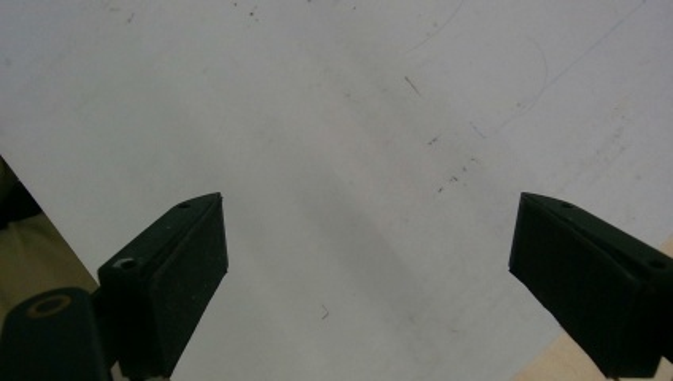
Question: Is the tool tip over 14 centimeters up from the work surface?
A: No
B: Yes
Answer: A

